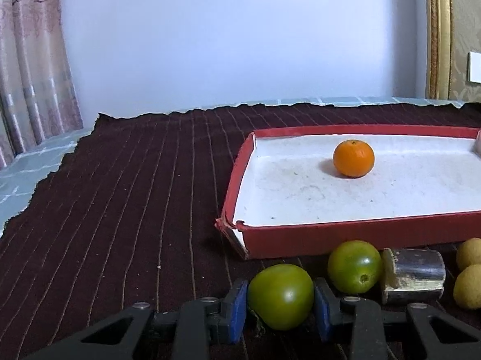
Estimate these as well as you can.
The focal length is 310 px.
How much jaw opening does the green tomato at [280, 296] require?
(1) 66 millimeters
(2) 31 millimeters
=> 2
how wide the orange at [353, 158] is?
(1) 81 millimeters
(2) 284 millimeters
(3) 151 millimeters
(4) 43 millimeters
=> 4
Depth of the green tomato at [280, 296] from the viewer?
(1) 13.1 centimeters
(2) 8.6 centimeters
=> 1
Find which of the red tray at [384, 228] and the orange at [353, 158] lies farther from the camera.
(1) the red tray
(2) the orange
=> 2
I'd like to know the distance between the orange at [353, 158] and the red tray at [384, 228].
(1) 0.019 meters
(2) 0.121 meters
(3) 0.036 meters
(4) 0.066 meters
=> 2
